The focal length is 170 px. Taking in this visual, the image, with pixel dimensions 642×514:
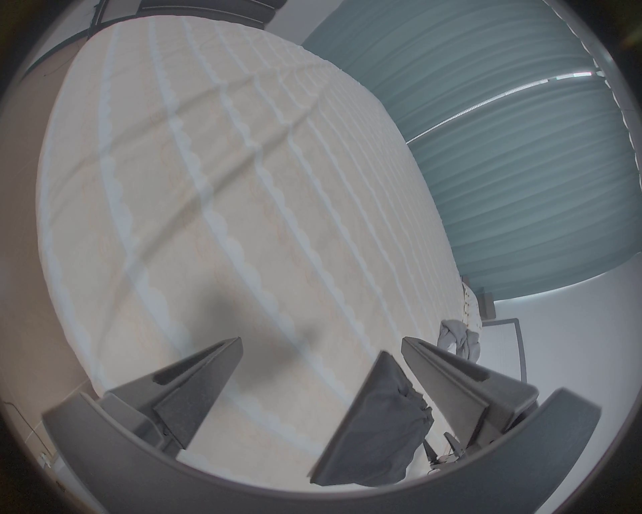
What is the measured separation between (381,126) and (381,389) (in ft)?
2.85

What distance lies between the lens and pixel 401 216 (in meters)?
0.45

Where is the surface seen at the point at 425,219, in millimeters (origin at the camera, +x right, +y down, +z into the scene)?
(449, -164, 665)

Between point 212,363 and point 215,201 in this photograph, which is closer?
point 212,363

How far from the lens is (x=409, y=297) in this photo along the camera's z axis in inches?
14.29

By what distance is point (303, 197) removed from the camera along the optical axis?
216 millimetres

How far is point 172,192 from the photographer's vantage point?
0.12m

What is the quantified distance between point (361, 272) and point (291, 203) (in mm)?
144

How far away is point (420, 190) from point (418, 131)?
0.80 m

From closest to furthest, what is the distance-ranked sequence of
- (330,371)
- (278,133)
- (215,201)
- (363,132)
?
1. (215,201)
2. (330,371)
3. (278,133)
4. (363,132)

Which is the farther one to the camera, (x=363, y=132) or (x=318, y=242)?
(x=363, y=132)

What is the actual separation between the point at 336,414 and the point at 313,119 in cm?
47.3

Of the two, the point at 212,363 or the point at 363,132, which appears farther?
the point at 363,132

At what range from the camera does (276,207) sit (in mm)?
185

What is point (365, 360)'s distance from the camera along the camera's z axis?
0.23 meters

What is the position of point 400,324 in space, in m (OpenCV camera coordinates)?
(0.156, 0.132, 0.311)

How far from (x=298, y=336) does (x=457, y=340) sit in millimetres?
617

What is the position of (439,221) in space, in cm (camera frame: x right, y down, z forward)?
(73.6, -22.6, 94.0)

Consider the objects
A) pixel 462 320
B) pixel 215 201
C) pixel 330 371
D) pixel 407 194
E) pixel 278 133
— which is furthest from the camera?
pixel 462 320

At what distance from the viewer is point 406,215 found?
0.48 m

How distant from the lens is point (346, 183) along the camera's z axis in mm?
293

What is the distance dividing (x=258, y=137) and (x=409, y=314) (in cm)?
42.0

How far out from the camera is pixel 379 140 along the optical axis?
518mm
